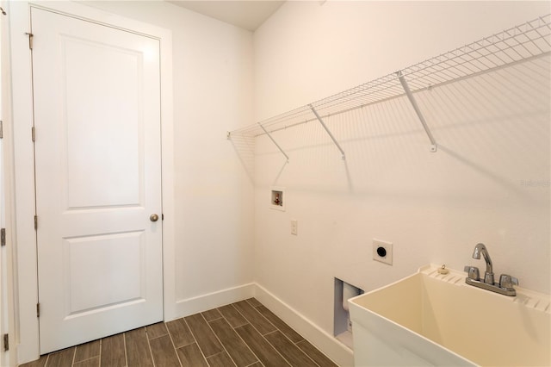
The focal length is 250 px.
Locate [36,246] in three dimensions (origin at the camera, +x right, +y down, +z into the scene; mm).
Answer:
(-1618, 428, 1725)

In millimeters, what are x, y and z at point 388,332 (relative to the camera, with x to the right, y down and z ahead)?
(346, 454, 779)

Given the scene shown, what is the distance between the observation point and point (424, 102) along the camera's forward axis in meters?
1.21

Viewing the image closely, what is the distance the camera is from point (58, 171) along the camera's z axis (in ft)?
5.84

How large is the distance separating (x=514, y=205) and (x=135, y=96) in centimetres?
238

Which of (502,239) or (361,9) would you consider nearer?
(502,239)

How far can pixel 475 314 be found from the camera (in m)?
0.97

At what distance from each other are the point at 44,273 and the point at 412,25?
106 inches

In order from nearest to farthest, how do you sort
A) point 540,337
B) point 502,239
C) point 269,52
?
point 540,337
point 502,239
point 269,52

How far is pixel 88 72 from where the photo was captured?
184 centimetres

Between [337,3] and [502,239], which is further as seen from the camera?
[337,3]

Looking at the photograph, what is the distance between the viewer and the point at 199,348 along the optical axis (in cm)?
183

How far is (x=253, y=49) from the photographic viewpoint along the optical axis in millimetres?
2580

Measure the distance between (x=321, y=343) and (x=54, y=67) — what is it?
2648mm

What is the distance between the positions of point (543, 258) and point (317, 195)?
3.76 ft

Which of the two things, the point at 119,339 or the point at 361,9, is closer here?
the point at 361,9

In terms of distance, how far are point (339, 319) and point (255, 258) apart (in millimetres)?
1108

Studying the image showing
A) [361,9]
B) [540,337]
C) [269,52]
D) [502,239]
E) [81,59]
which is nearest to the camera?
[540,337]

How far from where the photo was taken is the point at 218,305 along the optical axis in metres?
2.40

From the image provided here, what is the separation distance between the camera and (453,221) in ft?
3.70

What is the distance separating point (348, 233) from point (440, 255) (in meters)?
0.53

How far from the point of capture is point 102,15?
1.87 m

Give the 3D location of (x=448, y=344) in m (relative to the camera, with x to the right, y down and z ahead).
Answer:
(0.71, 0.66, 1.05)
